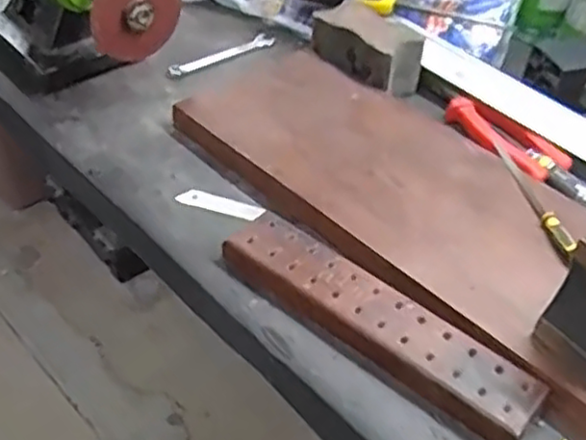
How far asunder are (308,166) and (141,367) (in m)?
0.873

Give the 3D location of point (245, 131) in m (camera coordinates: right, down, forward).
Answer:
(-0.042, -0.079, 0.642)

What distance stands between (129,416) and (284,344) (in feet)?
2.885

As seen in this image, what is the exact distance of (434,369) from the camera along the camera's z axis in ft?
1.532

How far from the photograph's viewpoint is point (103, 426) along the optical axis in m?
1.266

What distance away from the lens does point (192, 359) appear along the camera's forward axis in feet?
4.483

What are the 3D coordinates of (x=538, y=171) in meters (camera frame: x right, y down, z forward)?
(0.220, -0.043, 0.637)

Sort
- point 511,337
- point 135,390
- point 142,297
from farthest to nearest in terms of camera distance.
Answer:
point 142,297 > point 135,390 > point 511,337

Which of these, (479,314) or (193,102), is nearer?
(479,314)

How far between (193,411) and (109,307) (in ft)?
0.997

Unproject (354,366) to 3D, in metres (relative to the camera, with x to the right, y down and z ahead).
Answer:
(0.042, 0.100, 0.483)

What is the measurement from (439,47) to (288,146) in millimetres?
201

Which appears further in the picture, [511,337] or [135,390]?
[135,390]

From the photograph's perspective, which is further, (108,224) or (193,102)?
(108,224)

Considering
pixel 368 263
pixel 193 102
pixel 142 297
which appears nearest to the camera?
pixel 368 263

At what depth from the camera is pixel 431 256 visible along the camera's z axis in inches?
21.22

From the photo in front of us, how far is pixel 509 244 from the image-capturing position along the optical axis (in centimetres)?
53.9

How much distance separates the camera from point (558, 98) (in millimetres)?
719

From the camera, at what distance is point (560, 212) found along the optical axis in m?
0.577

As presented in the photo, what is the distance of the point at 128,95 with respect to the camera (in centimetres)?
71.2

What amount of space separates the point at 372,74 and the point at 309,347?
1.035 ft

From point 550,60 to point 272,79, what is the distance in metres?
0.278

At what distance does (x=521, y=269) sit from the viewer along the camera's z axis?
1.704 ft
